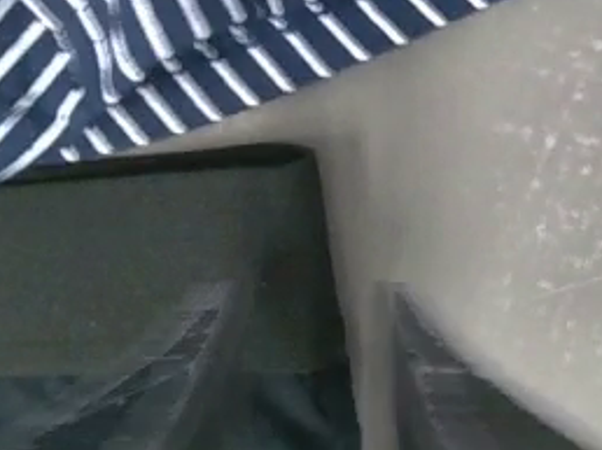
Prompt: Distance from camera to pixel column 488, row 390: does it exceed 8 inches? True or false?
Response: False.

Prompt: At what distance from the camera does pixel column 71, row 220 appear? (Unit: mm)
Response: The distance between the lens and pixel column 71, row 220 is 170 millimetres.

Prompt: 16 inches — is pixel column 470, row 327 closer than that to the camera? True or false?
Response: True.

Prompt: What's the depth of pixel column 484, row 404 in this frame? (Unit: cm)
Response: Along the camera's viewing axis, pixel column 484, row 404 is 9.5 centimetres out.

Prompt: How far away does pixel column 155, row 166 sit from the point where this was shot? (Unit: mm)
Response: The estimated depth of pixel column 155, row 166 from the camera is 166 millimetres.

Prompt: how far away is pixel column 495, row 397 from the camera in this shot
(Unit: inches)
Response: Along the camera's viewing axis, pixel column 495, row 397 is 3.8 inches out.

